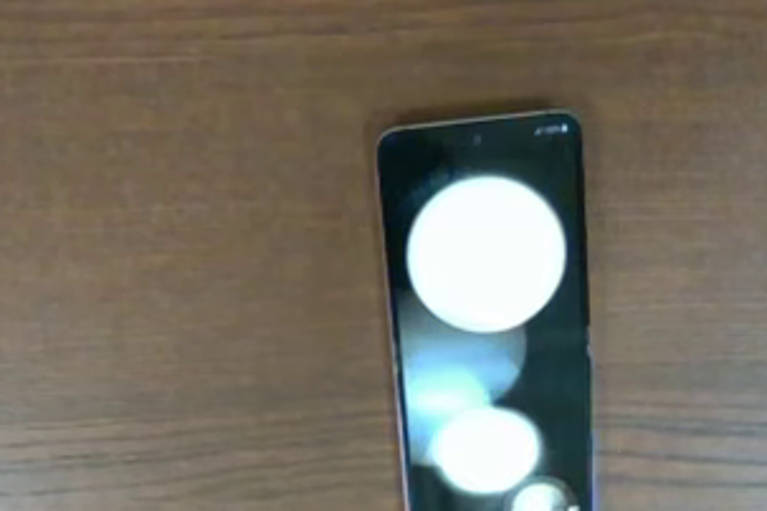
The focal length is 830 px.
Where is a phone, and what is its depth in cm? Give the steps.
Position in the image: (484, 231)
Edges: (393, 340), (587, 328)
Apparent size = sqrt((587 - 393)**2 + (340 - 328)**2) = 194 px
Real size ~ 7.1 cm
Distance from the camera = focal length * real size / apparent size = 830 * 7.1 / 194 = 30.4 cm
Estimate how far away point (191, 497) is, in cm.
33.0
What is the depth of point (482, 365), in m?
0.30
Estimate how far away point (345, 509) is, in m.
0.33
